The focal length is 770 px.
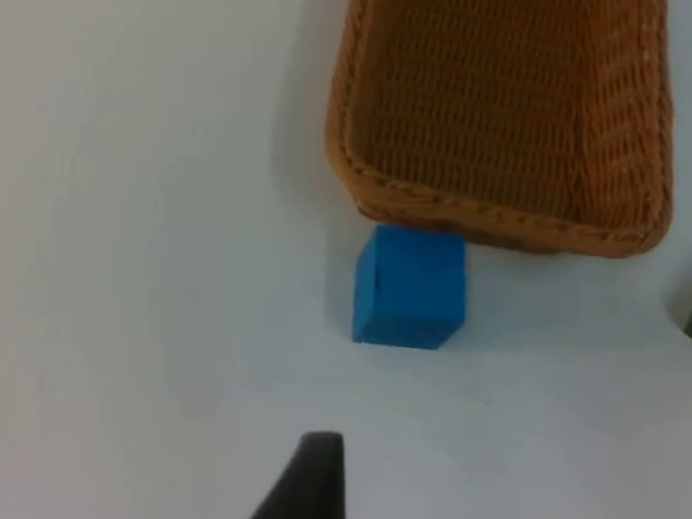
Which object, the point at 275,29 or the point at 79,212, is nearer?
the point at 79,212

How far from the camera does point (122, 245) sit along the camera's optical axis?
1.381ft

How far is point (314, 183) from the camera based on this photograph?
1.513 ft

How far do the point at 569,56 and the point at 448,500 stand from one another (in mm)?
309

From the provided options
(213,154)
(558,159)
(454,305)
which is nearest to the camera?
(454,305)

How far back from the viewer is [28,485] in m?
0.364

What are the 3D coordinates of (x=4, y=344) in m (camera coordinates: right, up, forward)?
(-0.167, -0.042, 0.388)

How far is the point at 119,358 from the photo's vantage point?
1.299 ft

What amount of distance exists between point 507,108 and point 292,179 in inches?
5.93

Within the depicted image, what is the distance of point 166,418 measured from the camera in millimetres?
388

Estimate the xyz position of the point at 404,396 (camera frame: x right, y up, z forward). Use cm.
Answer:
(3.2, -7.4, 41.8)

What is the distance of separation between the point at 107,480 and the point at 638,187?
32.0cm

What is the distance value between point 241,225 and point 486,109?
176 millimetres

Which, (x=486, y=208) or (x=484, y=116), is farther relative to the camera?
(x=484, y=116)

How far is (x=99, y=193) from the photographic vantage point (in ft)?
1.413

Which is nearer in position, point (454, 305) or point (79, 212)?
point (454, 305)

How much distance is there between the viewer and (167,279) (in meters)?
0.418

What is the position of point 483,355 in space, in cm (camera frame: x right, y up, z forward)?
(7.8, -5.5, 43.7)

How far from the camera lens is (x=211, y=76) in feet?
1.565

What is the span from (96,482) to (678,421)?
1.042 ft

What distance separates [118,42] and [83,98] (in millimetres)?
45

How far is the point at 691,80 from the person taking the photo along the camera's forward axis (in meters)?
0.558

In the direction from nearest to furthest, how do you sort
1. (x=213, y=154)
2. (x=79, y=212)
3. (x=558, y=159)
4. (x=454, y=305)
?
(x=454, y=305)
(x=79, y=212)
(x=213, y=154)
(x=558, y=159)
